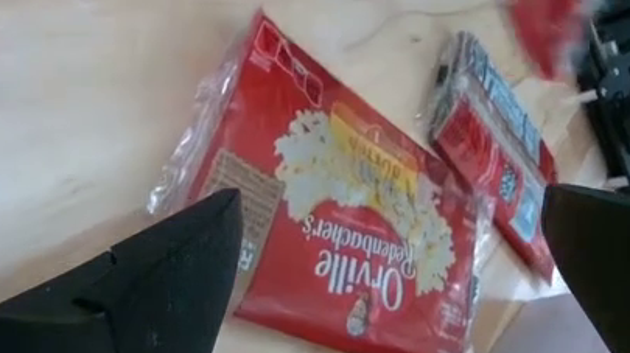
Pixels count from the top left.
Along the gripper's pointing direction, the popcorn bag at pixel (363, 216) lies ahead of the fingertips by 4 in.
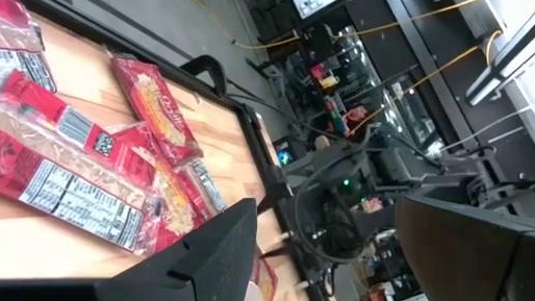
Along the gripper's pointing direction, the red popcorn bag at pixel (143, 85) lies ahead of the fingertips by 15 in.
